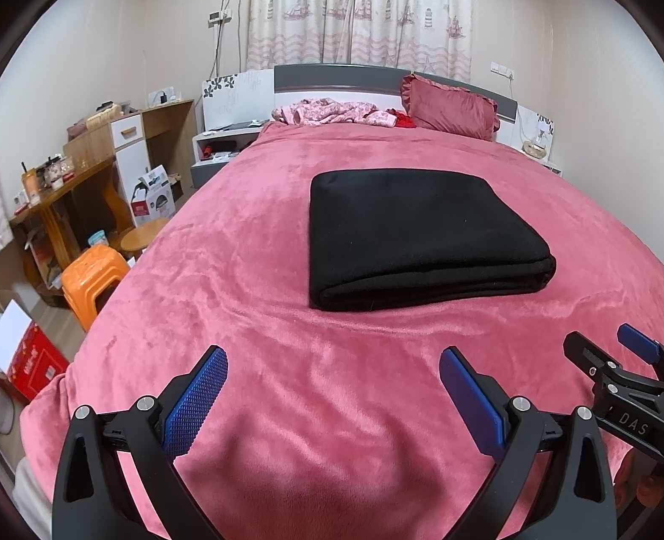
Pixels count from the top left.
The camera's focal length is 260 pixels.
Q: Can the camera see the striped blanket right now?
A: No
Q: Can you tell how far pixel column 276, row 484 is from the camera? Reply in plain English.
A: Roughly 4.7 inches from the viewpoint.
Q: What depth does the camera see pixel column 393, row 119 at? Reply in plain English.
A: I'd estimate 49.3 inches.
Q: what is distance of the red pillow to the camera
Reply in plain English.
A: 53.1 inches.
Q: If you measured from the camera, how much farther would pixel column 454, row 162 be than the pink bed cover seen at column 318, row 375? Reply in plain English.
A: Around 19.8 inches, I think.
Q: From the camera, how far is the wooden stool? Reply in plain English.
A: Estimated at 31.7 inches.
